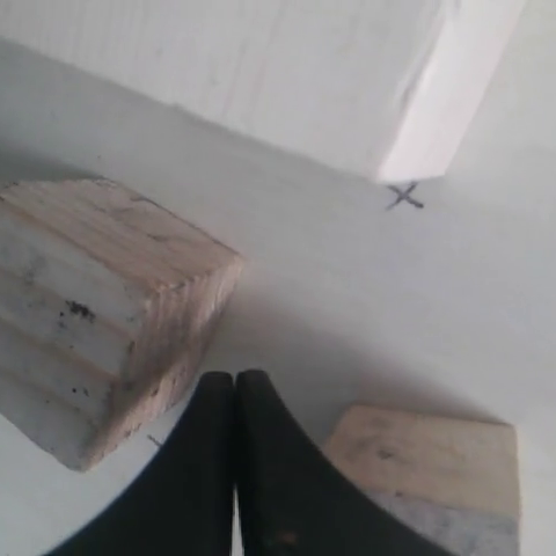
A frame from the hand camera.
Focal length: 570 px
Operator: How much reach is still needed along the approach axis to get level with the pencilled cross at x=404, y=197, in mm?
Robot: 34mm.
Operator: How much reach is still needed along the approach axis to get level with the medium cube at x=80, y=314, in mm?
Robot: 12mm.
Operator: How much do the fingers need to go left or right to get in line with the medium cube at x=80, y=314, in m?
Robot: Left 0.033m.
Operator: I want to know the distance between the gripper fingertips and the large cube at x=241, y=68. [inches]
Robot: 3.0in.
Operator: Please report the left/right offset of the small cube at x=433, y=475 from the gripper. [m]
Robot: Right 0.040m.
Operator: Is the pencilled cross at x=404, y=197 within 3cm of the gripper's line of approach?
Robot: No.
